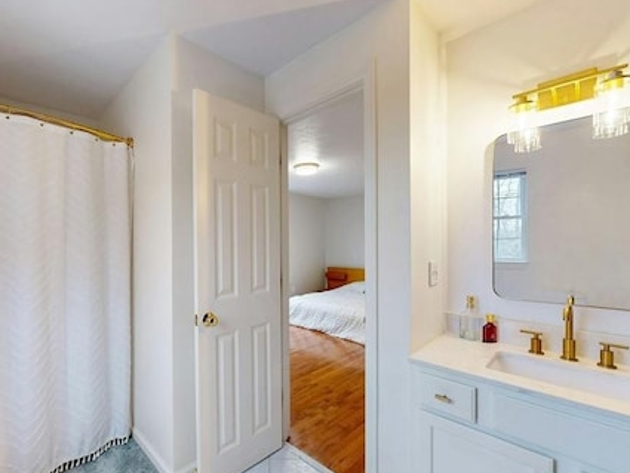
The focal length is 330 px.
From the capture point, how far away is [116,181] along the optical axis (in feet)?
6.16

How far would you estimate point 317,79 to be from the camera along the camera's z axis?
1.83 m

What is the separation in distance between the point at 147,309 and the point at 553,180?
7.04 ft

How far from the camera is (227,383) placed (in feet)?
5.40

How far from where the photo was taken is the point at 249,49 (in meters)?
1.81

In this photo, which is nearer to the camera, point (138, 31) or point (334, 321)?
point (138, 31)

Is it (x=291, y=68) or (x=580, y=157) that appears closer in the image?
(x=580, y=157)

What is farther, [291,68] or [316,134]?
[316,134]

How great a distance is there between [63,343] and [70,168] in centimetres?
101

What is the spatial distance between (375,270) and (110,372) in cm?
172

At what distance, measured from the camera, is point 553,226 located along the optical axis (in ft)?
5.33

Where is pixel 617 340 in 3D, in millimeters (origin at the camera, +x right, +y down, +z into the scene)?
(1131, 411, 1487)

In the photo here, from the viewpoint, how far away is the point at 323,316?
4511 mm

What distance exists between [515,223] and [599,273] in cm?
35

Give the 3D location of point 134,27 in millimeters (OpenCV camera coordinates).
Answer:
(-916, -1038, 1527)

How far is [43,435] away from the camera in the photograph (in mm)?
1443

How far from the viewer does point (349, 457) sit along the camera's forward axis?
6.46 feet

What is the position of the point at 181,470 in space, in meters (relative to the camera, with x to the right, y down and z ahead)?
(-0.73, 1.25, 1.58)

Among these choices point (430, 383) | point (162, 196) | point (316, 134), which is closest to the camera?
point (430, 383)

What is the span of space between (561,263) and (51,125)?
257 centimetres

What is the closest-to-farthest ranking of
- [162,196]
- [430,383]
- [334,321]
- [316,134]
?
[430,383] < [162,196] < [316,134] < [334,321]

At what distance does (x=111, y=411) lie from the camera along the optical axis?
180 centimetres

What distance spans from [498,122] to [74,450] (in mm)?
2828
